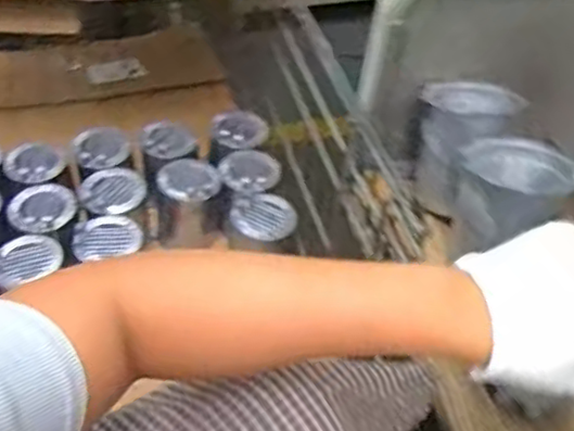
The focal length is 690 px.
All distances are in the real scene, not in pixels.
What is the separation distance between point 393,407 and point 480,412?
86 millimetres

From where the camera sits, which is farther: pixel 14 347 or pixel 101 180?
pixel 101 180

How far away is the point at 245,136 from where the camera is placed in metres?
1.042

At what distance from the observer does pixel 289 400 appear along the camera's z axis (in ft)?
1.470

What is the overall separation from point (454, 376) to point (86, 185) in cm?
58.8

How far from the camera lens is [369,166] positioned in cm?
73.2

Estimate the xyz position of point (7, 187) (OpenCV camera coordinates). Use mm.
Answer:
(-387, -39, 930)

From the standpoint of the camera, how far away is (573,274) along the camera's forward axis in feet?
1.385

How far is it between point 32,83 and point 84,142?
0.333 metres

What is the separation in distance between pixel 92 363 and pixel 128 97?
97.6cm

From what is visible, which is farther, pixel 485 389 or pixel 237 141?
pixel 237 141

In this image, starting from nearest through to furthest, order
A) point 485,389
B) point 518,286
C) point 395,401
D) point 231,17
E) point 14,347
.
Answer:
point 14,347 → point 518,286 → point 395,401 → point 485,389 → point 231,17

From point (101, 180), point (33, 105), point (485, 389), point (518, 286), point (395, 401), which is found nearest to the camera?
point (518, 286)

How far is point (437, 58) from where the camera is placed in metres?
0.698

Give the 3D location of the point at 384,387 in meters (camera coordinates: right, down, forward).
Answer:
(0.068, 0.120, 0.487)

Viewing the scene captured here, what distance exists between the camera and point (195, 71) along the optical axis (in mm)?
1355

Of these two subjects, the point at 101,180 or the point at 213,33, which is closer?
the point at 101,180

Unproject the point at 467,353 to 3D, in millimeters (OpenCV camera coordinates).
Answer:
(101, 78, 395)

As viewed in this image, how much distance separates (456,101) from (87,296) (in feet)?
1.556

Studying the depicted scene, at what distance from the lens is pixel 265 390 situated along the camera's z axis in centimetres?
45.1

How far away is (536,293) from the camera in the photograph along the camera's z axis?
0.416m

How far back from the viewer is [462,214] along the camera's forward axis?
640 millimetres

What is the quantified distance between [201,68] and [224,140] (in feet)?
1.252
